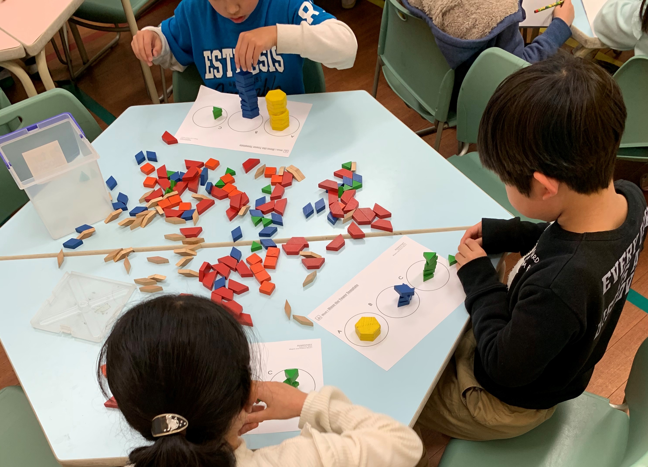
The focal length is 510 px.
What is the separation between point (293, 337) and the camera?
1.08 m

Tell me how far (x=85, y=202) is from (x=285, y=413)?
0.81 metres

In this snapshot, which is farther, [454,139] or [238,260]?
[454,139]

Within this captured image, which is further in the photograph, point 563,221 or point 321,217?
point 321,217

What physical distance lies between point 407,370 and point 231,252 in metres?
0.52

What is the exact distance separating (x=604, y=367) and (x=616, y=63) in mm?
1925

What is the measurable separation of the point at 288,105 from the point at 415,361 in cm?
99

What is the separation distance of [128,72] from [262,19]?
2.05m

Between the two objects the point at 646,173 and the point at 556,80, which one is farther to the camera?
the point at 646,173

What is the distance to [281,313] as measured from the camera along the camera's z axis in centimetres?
112

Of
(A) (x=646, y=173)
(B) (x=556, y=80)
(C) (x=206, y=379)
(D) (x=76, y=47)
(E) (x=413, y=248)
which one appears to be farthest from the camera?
(D) (x=76, y=47)

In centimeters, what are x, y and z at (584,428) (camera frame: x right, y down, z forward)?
(59, 45, 115)

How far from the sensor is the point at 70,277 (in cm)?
123

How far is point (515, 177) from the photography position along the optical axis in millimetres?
960

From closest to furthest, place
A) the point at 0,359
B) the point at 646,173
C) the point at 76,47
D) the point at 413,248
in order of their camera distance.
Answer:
the point at 413,248, the point at 0,359, the point at 646,173, the point at 76,47

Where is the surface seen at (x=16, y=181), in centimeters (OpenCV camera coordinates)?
(-72, -12, 119)

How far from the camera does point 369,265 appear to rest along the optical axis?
1.21 metres

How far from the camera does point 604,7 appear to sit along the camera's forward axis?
2.01 metres

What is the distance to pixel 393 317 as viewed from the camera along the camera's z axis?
43.1 inches

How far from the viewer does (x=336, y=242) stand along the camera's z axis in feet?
4.10

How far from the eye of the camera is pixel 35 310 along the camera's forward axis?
3.82ft

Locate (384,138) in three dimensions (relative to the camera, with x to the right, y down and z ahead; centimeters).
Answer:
(18, -29, 154)

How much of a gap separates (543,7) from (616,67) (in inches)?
42.7
